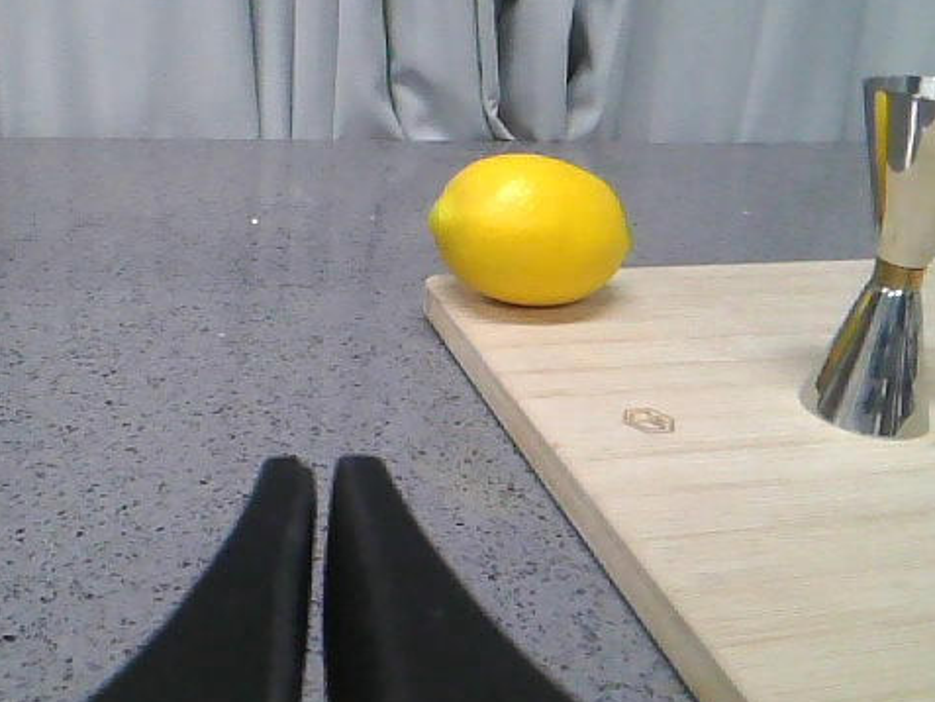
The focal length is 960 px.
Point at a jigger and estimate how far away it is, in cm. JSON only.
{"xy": [865, 389], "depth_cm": 33.1}
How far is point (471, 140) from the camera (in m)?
0.79
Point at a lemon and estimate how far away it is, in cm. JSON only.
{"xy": [530, 230], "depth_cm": 38.2}
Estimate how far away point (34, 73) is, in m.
0.73
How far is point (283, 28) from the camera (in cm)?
74.2
